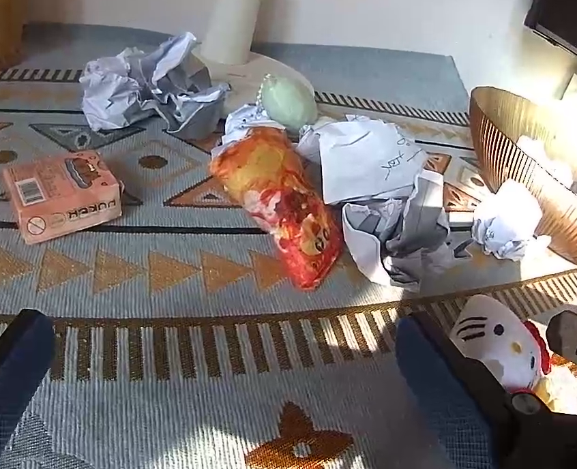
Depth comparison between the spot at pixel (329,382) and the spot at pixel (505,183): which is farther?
The spot at pixel (505,183)
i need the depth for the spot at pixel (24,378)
3.2 inches
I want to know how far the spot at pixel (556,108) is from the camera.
24.5 inches
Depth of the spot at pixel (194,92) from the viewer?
9.9 inches
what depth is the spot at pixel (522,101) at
16.9 inches
